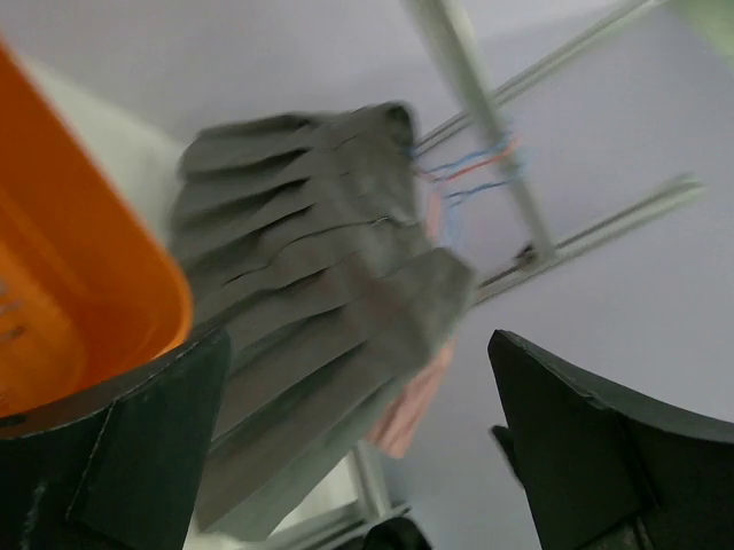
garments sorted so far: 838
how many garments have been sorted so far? 838 garments have been sorted so far.
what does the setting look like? it looks like a plain indoor spot with pale surfaces behind everything.
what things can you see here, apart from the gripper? orange bin, grey pleated garment, pink cloth, pale rails
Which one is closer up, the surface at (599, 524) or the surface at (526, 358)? surface at (599, 524)
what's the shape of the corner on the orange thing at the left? smooth and rounded
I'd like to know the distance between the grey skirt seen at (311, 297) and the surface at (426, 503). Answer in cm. 64.1
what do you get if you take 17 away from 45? 45 minus 17 is 28.
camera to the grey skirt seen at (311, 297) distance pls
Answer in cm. 48.7
